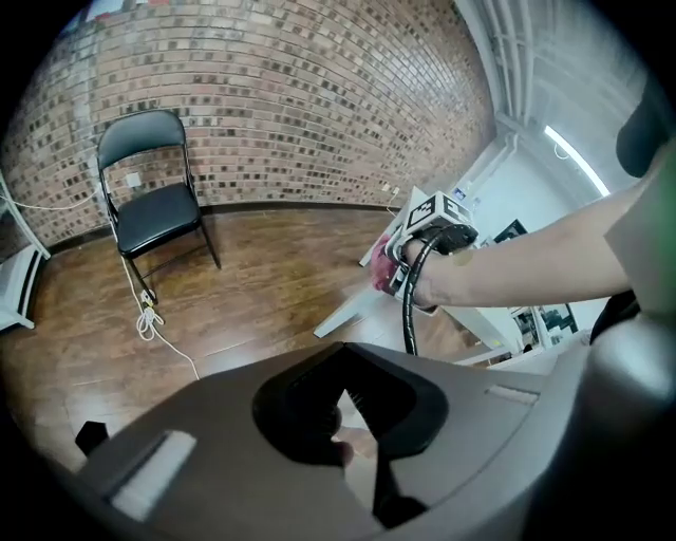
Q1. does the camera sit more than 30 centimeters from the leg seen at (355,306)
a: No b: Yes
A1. b

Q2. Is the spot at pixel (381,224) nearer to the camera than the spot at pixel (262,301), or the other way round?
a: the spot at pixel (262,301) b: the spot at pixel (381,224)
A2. a

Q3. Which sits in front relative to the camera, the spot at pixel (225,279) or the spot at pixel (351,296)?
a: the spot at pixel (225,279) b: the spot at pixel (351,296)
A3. a

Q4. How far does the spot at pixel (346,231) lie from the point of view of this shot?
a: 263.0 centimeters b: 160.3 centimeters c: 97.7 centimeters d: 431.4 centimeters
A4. b

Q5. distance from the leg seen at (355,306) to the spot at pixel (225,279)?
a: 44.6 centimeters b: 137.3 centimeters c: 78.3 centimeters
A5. c

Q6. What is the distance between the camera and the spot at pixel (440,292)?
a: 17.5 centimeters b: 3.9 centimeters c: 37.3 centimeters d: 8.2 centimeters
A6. a

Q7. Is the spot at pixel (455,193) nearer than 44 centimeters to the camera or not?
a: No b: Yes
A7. a

